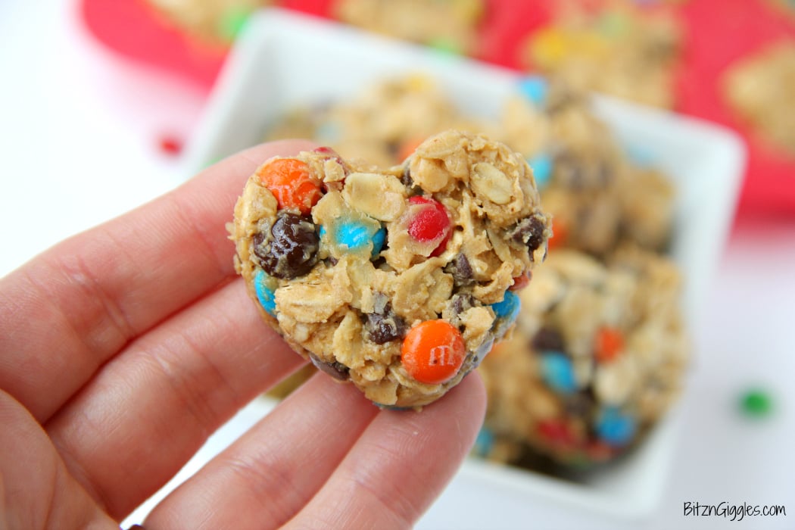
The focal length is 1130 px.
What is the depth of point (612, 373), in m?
0.299
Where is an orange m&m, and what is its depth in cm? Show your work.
Pixel: (433, 351)
Edge pixels: (409, 374), (457, 329)
Apparent size = sqrt((457 - 409)^2 + (374 - 329)^2) = 66 px
Actual size: about 1.3 cm
Depth = focal length * actual size / apparent size = 1130 * 1.3 / 66 = 22.3 cm
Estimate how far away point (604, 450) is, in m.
0.308
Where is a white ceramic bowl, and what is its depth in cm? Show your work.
Pixel: (481, 89)
Edge pixels: (263, 14), (676, 411)
Apparent size = sqrt((676 - 263)^2 + (411 - 14)^2) = 573 px
Actual size: about 18.2 cm
Depth = focal length * actual size / apparent size = 1130 * 18.2 / 573 = 35.9 cm
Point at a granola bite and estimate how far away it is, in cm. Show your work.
Pixel: (394, 260)
Edge pixels: (241, 272), (546, 246)
Apparent size = sqrt((546 - 241)^2 + (272 - 246)^2) = 306 px
Actual size: about 6.0 cm
Depth = focal length * actual size / apparent size = 1130 * 6.0 / 306 = 22.2 cm
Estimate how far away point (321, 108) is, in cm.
36.5
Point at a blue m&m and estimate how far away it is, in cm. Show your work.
Pixel: (355, 235)
Edge pixels: (319, 231), (385, 239)
Apparent size = sqrt((385 - 319)^2 + (239 - 231)^2) = 66 px
Actual size: about 1.3 cm
Depth = focal length * actual size / apparent size = 1130 * 1.3 / 66 = 22.3 cm
